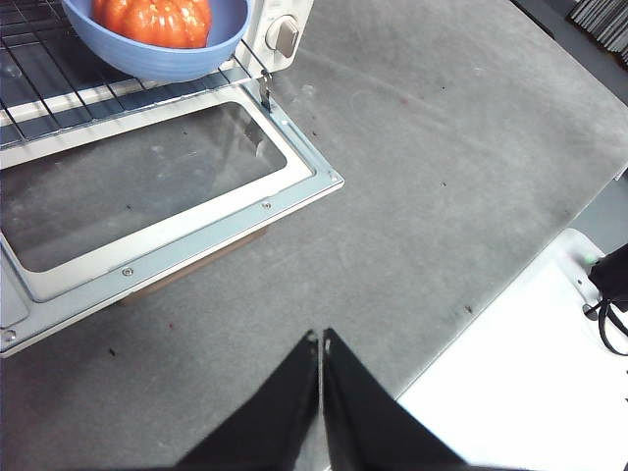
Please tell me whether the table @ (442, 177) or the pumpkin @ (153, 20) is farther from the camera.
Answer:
Between the table @ (442, 177) and the pumpkin @ (153, 20), the object deeper in the scene is the table.
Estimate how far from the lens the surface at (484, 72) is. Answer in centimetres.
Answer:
The distance between the lens and the surface at (484, 72) is 70.8 cm.
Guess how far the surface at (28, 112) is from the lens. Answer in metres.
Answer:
The camera is separated from the surface at (28, 112) by 0.338 m.
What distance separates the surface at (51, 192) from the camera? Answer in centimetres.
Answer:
Measured from the camera, the surface at (51, 192) is 36.1 cm away.
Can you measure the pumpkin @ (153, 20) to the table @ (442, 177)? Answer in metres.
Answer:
The vector from the pumpkin @ (153, 20) to the table @ (442, 177) has a length of 0.352 m.
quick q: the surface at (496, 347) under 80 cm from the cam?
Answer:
Yep
